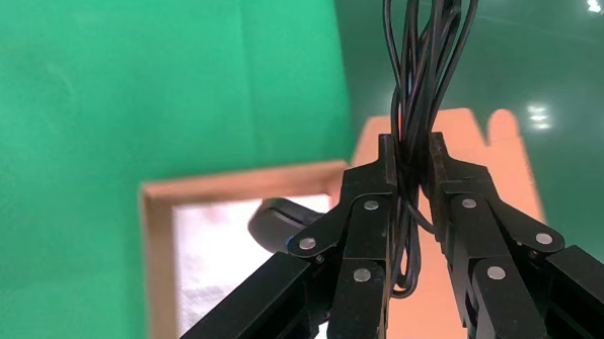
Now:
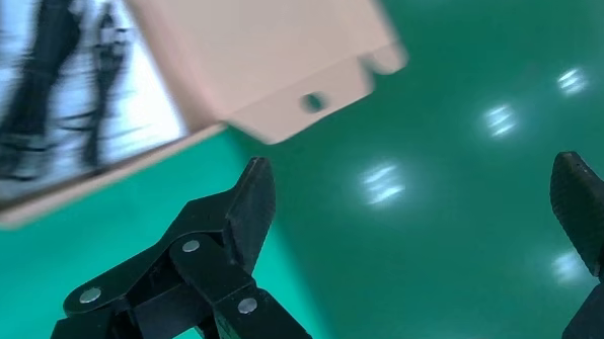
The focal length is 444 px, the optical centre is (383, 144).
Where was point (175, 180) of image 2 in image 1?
out of view
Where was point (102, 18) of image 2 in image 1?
hidden
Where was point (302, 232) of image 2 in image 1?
out of view
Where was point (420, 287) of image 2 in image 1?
out of view
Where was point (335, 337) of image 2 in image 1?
out of view
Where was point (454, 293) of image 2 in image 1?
out of view
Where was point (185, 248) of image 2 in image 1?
on the gripper
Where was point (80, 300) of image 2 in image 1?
on the gripper
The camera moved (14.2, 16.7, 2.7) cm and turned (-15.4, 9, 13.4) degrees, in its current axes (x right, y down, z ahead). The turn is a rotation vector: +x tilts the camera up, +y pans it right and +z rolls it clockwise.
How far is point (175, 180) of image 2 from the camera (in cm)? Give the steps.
In image 1: out of view, so can't triangulate
Estimated depth ≈ 41.9 cm
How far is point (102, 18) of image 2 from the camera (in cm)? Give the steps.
In image 1: hidden, so can't triangulate
Estimated depth ≈ 39.4 cm
